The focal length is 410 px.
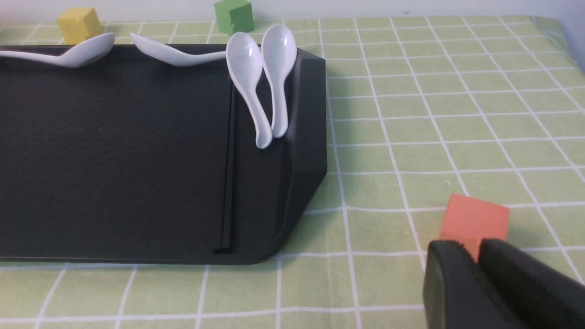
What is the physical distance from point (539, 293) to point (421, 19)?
0.57 meters

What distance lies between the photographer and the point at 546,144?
0.39 metres

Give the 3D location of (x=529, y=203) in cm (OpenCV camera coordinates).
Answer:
(19.1, 2.9, 33.6)

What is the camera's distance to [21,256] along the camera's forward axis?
0.951ft

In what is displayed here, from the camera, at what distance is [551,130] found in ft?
1.33

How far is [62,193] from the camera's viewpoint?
0.34m

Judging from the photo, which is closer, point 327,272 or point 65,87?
point 327,272

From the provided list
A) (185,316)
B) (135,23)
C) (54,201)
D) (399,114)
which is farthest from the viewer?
(135,23)

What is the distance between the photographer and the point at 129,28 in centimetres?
59.4

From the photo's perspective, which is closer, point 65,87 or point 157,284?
point 157,284

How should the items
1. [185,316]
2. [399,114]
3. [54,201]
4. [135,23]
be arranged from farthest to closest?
[135,23] → [399,114] → [54,201] → [185,316]

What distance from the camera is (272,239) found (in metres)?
0.30

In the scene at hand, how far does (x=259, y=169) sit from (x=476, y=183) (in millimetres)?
186

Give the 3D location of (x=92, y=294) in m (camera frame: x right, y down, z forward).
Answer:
(-0.134, 0.085, 0.276)

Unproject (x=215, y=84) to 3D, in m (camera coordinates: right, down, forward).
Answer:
(-0.087, -0.092, 0.462)

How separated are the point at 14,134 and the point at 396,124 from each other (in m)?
0.37

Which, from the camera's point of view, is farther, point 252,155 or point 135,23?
point 135,23

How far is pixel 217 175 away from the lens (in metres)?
0.35

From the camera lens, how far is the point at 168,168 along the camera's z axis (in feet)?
1.19

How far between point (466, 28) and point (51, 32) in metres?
0.58

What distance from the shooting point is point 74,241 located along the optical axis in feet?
0.99

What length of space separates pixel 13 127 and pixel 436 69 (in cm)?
46.1

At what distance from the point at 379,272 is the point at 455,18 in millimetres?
455
